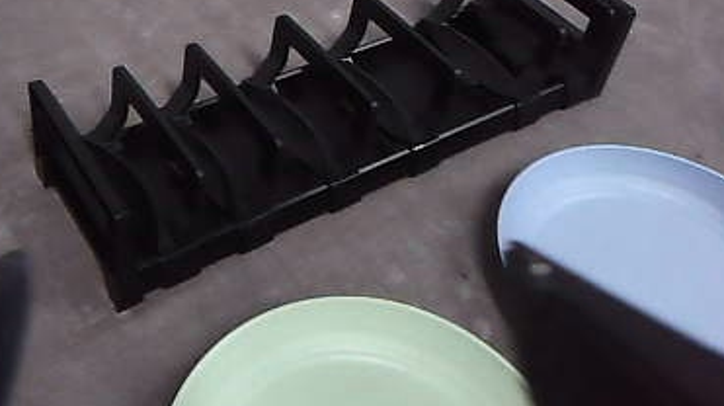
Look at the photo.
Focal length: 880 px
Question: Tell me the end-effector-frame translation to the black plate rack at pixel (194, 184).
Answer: 0.039 m left, 0.140 m down and 0.317 m forward

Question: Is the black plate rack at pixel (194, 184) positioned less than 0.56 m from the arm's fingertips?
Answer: Yes

